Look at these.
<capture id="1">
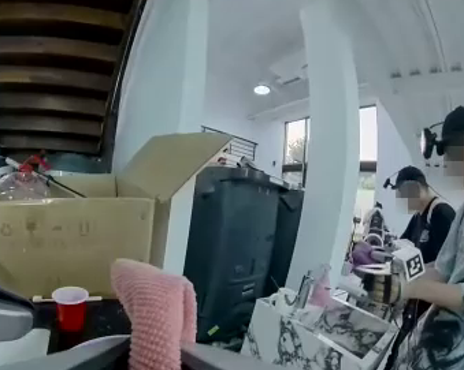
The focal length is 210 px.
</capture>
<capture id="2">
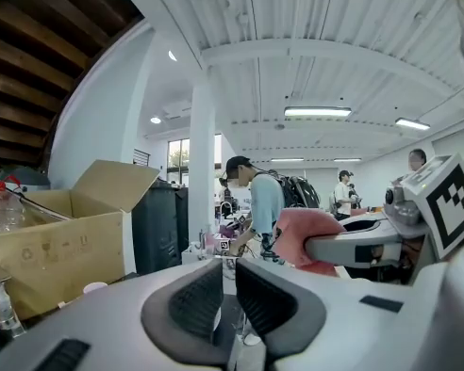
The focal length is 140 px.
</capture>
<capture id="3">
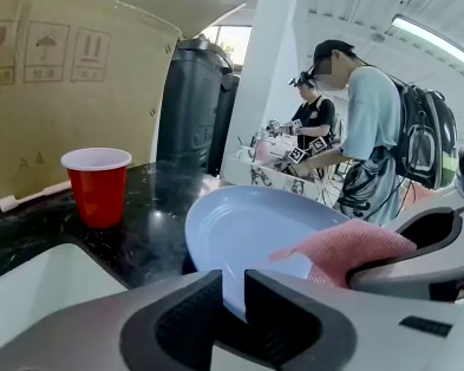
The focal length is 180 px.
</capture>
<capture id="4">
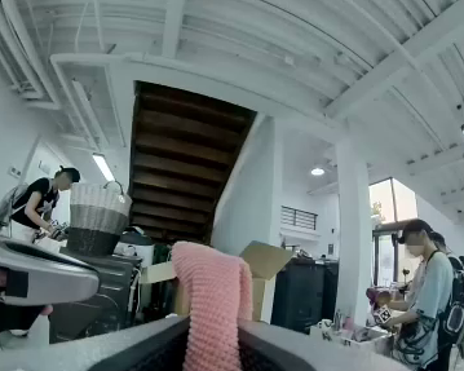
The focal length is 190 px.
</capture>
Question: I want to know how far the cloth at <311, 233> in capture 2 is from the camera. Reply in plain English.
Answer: 15.2 cm, roughly.

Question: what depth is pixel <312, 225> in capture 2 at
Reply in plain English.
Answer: Roughly 15.0 cm from the viewpoint.

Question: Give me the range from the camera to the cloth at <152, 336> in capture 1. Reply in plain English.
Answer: Maybe 6.3 cm.

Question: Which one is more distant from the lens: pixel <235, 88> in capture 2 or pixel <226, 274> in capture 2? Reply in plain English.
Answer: Pixel <235, 88> in capture 2 is further away.

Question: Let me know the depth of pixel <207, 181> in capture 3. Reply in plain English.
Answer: 37.1 cm.

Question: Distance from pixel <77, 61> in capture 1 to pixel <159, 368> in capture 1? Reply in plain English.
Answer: Best guess: 211.9 cm.

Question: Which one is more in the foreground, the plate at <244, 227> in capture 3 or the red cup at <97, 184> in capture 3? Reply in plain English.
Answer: The red cup is nearer.

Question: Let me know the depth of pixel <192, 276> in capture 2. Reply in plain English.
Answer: 7.1 cm, roughly.

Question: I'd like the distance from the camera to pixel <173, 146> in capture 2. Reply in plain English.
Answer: Maybe 402.7 cm.

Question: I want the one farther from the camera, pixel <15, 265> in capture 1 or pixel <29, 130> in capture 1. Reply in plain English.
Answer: Farther: pixel <29, 130> in capture 1

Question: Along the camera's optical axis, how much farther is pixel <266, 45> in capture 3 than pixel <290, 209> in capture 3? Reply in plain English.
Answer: 76.7 cm.

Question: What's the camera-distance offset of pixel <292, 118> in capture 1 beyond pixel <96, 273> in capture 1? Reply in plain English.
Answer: 353.0 cm behind.

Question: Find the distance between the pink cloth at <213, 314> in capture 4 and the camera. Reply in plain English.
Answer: Looks like 7.2 cm.

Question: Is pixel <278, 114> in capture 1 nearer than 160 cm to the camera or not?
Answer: No.

